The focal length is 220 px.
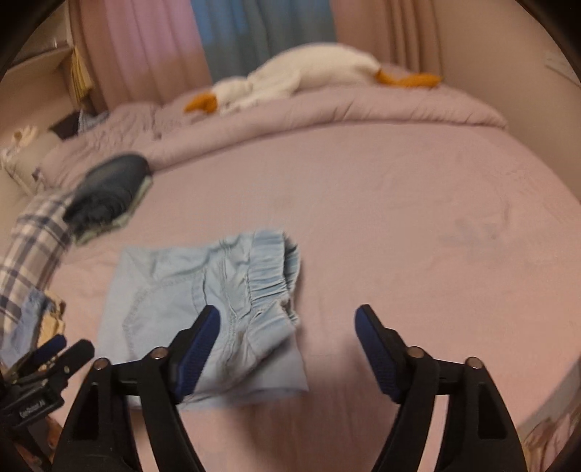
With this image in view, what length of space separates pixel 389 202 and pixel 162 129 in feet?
3.011

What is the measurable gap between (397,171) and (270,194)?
22.2 centimetres

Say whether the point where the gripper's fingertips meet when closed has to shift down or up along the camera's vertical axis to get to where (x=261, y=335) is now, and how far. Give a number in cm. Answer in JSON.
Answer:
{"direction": "down", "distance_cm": 2.4}

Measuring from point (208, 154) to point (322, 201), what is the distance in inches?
15.57

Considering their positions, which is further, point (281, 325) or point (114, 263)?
point (114, 263)

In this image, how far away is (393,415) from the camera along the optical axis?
0.127 m

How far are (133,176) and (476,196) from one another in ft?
2.367

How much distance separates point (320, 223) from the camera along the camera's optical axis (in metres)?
0.286

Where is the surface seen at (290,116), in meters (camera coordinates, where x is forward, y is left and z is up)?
(0.501, -0.002, 0.341)

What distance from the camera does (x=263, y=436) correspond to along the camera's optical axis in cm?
13.4

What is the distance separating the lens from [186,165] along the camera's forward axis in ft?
1.754

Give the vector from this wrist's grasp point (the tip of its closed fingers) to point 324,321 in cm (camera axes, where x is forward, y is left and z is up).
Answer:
(6.8, -3.1, -3.0)

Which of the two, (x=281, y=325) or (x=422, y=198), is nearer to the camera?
(x=281, y=325)

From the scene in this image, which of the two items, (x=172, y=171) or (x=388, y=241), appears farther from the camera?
(x=172, y=171)

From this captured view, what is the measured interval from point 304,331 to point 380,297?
0.080 meters

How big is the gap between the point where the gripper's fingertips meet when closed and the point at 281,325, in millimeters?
26

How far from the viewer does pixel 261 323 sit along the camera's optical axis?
6.04 inches

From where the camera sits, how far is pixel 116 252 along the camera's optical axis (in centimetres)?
34.6

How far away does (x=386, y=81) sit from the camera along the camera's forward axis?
1.842 ft

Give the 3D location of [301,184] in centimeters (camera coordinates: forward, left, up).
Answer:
(35.5, -2.0, 10.6)

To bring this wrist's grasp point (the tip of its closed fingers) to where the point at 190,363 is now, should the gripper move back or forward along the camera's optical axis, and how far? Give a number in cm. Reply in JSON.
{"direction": "back", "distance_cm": 5.8}

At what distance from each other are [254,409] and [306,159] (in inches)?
16.18

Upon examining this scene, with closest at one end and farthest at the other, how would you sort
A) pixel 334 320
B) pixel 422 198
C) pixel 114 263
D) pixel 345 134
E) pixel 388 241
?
1. pixel 334 320
2. pixel 388 241
3. pixel 422 198
4. pixel 114 263
5. pixel 345 134

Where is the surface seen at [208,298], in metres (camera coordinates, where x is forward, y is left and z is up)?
(0.207, 0.079, -0.048)

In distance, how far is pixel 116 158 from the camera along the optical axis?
440 millimetres

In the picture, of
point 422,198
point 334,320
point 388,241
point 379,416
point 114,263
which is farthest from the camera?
point 114,263

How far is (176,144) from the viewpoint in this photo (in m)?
0.518
